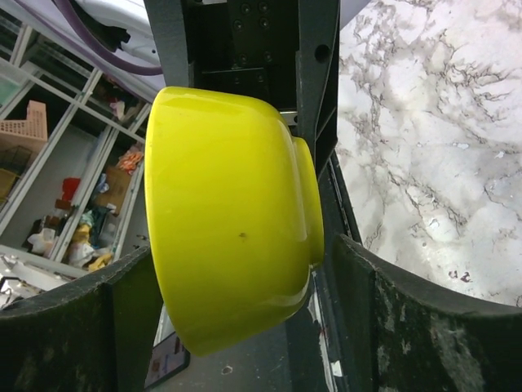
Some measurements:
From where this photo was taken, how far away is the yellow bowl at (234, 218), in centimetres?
approx. 9.2 centimetres

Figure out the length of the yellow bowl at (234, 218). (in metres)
approx. 0.083 metres

